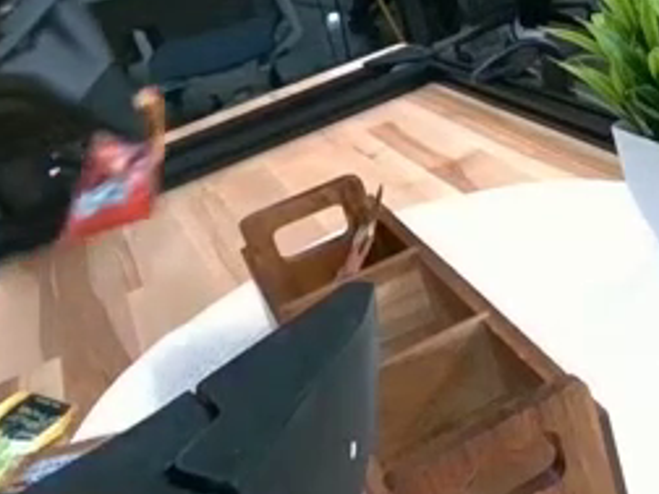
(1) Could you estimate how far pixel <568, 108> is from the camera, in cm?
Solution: around 61.4 centimetres
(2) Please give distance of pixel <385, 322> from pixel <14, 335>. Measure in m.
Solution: around 0.295 metres
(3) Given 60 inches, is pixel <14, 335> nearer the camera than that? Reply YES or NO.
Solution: YES
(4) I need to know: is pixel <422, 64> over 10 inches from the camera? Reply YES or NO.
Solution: YES
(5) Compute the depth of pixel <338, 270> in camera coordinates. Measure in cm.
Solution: around 45.3 centimetres
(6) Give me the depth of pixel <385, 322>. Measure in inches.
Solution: around 16.3 inches
